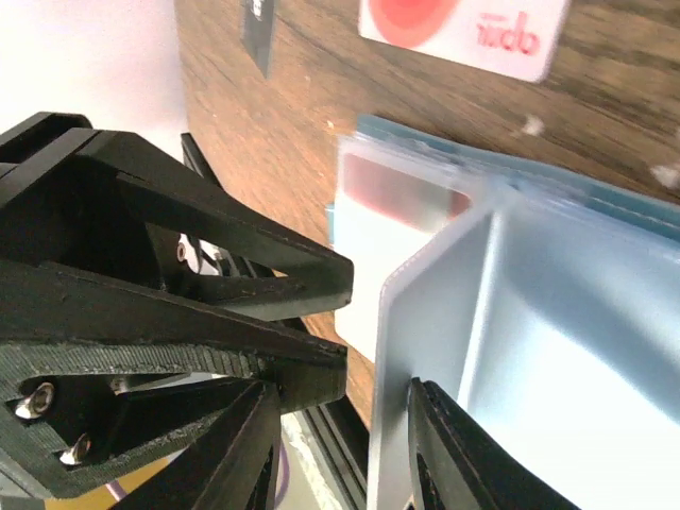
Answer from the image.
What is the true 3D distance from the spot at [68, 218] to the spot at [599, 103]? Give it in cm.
They're about 13.1 cm apart.

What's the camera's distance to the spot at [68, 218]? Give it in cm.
Around 10.6 cm.

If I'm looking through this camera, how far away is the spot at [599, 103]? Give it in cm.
9.1 cm, roughly.

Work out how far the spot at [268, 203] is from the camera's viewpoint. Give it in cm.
The spot at [268, 203] sits about 31.0 cm away.

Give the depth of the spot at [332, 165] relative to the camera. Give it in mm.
The camera is 207 mm from the spot at [332, 165].

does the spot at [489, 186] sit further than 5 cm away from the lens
yes

